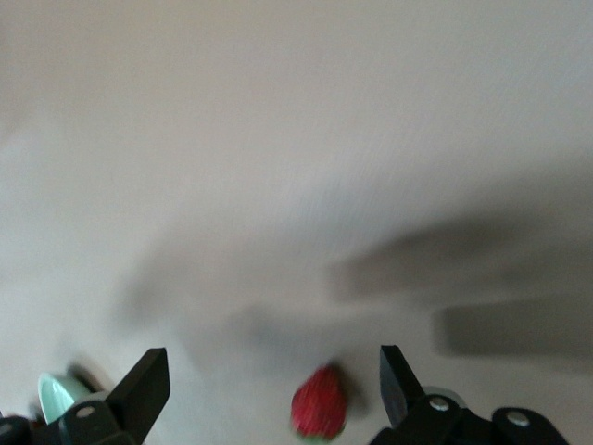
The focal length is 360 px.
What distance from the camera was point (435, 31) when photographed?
128mm

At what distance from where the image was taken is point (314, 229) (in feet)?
0.593

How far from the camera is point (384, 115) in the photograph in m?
0.146

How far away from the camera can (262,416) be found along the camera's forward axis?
245 mm

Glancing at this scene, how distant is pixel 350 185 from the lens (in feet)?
0.535

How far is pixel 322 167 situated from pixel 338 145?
13 millimetres

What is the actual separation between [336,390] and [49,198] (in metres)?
0.331

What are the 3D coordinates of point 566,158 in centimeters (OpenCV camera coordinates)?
(8.8, -2.1, 11.6)

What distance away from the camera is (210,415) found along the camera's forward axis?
0.935 feet

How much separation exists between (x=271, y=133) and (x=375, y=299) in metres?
0.096

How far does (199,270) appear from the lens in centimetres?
24.3

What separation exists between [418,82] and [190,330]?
0.228 metres

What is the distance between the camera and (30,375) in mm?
546

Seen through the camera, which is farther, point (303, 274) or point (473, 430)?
point (303, 274)

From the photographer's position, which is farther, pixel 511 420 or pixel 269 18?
pixel 269 18

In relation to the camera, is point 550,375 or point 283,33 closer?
point 550,375

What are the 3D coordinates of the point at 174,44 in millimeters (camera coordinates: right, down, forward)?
(-71, -102, 202)

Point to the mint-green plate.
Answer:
[56, 394]
